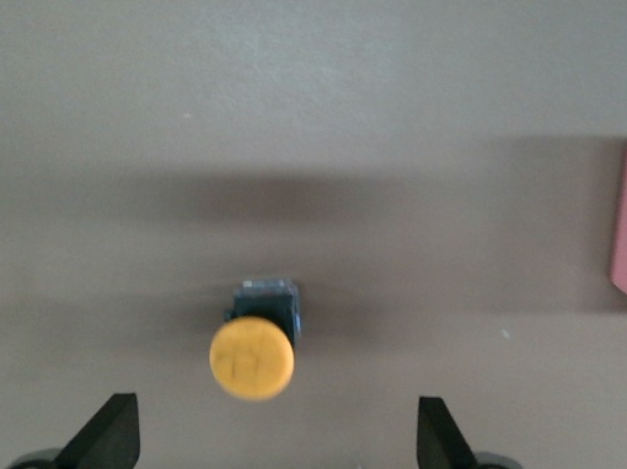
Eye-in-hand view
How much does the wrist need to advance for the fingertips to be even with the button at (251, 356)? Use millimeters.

51

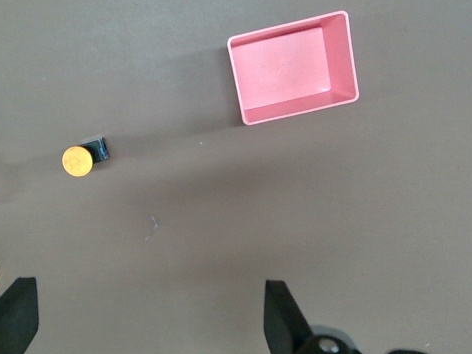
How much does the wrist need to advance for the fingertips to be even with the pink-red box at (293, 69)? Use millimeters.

380

